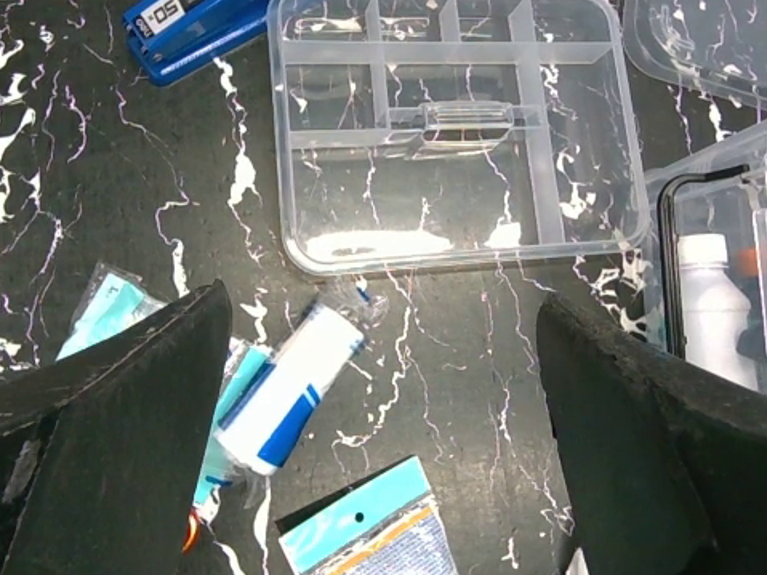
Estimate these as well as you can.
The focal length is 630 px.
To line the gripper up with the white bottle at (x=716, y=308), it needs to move 17.2 centimeters right.
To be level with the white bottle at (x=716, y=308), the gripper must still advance 9.7 centimeters.
